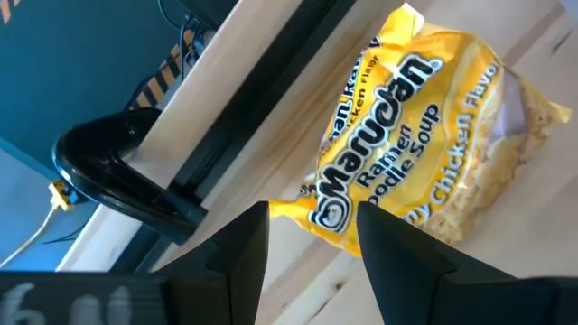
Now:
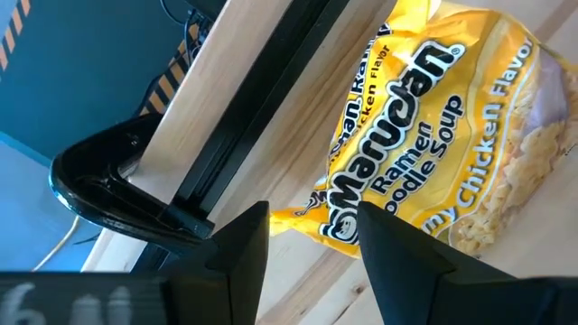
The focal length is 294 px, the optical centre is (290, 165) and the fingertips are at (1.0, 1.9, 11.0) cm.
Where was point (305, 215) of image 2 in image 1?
[296, 202]
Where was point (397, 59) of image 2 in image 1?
[385, 67]
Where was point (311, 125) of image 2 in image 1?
[302, 126]
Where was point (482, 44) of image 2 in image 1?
[457, 61]
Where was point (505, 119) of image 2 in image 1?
[474, 128]
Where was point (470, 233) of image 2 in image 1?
[441, 229]
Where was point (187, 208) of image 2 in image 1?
[182, 194]
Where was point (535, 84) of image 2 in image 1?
[499, 99]
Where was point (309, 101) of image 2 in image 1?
[302, 105]
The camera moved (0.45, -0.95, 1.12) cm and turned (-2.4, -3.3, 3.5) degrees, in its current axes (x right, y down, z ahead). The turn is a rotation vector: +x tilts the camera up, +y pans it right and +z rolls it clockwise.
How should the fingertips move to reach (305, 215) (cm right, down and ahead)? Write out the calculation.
Same point in image 1: (296, 202)
Lens distortion: small
Corrected for the turn = (296, 202) rotated by (2.4, 3.3, -3.5) degrees = (315, 189)
Disparity in y = 189 - 215 = -26 px
Pixels from centre = 189 - 165 = 24 px
Depth = (focal length * move down - pixels from centre * move ahead) / disparity = (294 * (-0.95) - 24 * 1.12) / (-26) = (-279.3 - 26.88) / (-26) = -306.18 / (-26) = 11.8 cm
Right of the camera = (x - centre x) * depth / focal length = (305 - 290) * 11.8 / 294 = 0.6 cm
Down from the camera = (y - centre y) * depth / focal length = (215 - 165) * 11.8 / 294 = 2.0 cm
From the fingertips = (right, down, depth) - fingertips = (0.6, 2.0, 11.8) - (1.0, 1.9, 11.0) = (-0.4, 0.1, 0.8) cm
Is that point where the fingertips would close? maybe
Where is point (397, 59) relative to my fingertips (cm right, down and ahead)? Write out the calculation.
Same point in image 1: (385, 67)
Lens distortion: small
Corrected for the turn = (385, 67) rotated by (2.4, 3.3, -3.5) degrees = (399, 45)
Disparity in y = 45 - 59 = -14 px
Pixels from centre = 45 - 165 = -120 px
Depth = (focal length * move down - pixels from centre * move ahead) / disparity = (294 * (-0.95) - (-120) * 1.12) / (-14) = (-279.3 - (-134.4)) / (-14) = -144.9 / (-14) = 10.3 cm
Right of the camera = (x - centre x) * depth / focal length = (397 - 290) * 10.3 / 294 = 3.7 cm
Down from the camera = (y - centre y) * depth / focal length = (59 - 165) * 10.3 / 294 = -3.7 cm
From the fingertips = (right, down, depth) - fingertips = (3.7, -3.7, 10.3) - (1.0, 1.9, 11.0) = (2.7, -5.6, -0.7) cm
Is that point where the fingertips would close? no
